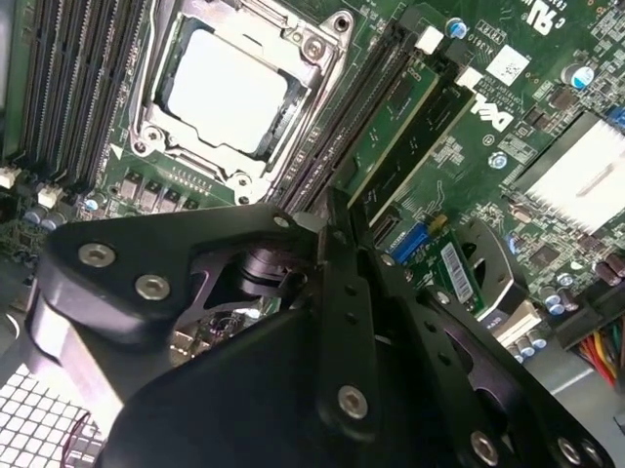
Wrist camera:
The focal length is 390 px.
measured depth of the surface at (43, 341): 7.3 centimeters
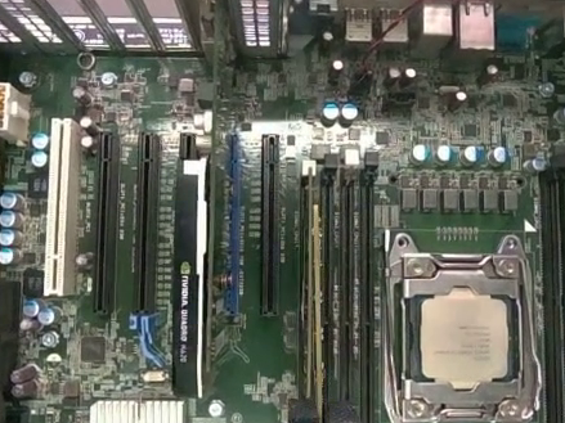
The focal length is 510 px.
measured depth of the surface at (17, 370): 23.8 centimeters
